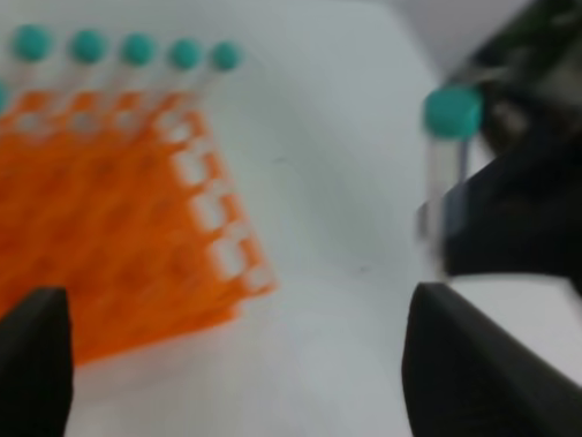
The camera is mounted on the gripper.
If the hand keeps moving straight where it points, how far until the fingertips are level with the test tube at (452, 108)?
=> 162 mm.
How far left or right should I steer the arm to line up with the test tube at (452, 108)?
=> Right 90 mm.
